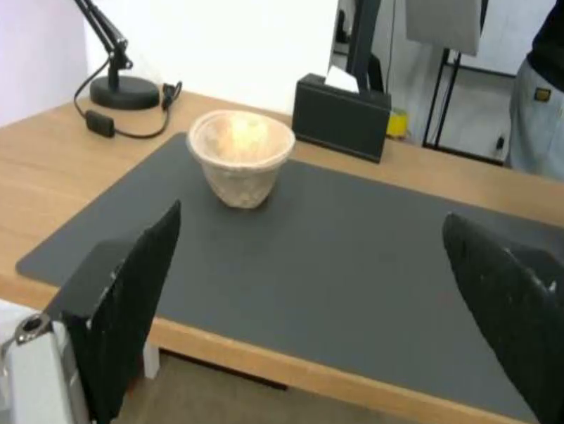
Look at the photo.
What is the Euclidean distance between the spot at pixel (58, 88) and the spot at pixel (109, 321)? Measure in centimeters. about 114.2 cm
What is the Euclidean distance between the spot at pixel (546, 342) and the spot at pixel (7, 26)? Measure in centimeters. about 116.0 cm
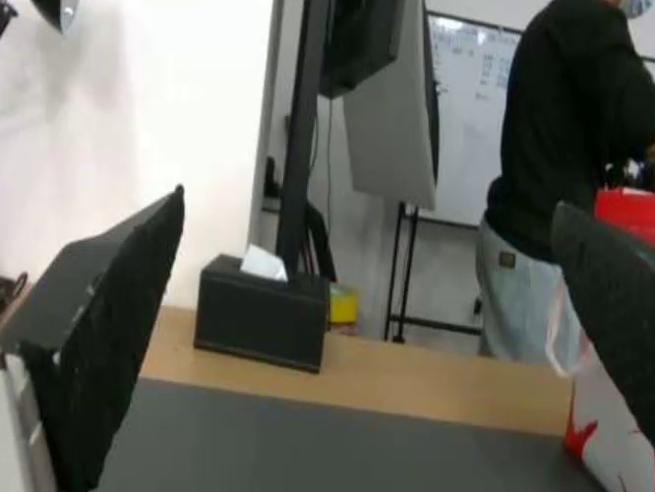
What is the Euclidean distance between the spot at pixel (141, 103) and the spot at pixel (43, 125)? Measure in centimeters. about 17.8 cm
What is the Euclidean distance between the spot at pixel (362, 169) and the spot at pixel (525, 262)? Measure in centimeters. about 103.1 cm
